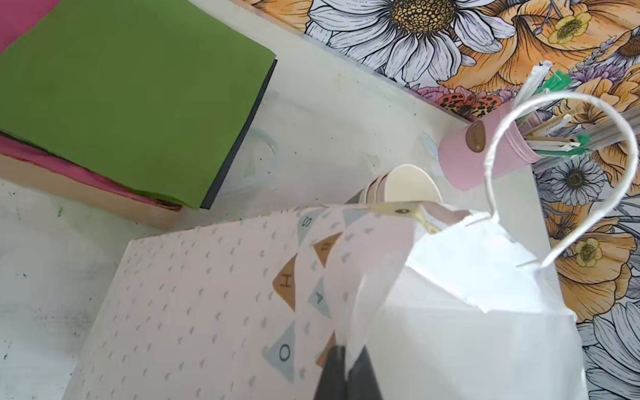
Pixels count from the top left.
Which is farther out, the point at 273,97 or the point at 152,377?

the point at 273,97

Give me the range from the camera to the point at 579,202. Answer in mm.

roughly 798 mm

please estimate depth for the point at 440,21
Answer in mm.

roughly 538 mm

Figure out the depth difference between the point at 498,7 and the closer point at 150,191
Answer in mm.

roughly 188 mm

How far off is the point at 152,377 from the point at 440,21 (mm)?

roughly 575 mm

